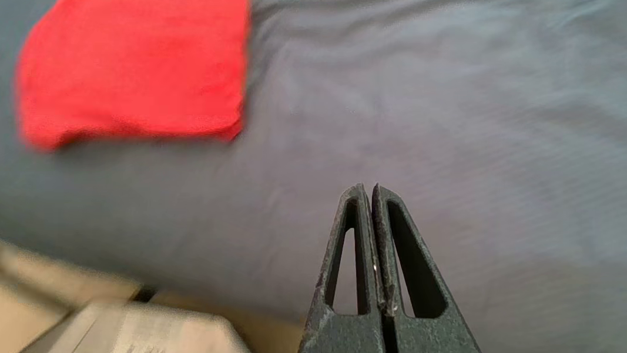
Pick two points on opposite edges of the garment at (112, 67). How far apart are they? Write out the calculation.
Physical size: about 23.0 cm
Edge pixels: (16, 67), (246, 67)
Apparent size = 246 - 16 = 230 px
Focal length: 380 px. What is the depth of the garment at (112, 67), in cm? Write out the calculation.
Depth = focal length * physical size / apparent size = 380 * 23.0 / 230 = 38.0 cm
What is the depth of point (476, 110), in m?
0.39
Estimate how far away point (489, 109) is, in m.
0.39
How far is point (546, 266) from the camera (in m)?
0.32
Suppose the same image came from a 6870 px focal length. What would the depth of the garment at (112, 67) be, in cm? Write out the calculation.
Depth = focal length * physical size / apparent size = 6870 * 23.0 / 230 = 687.0 cm
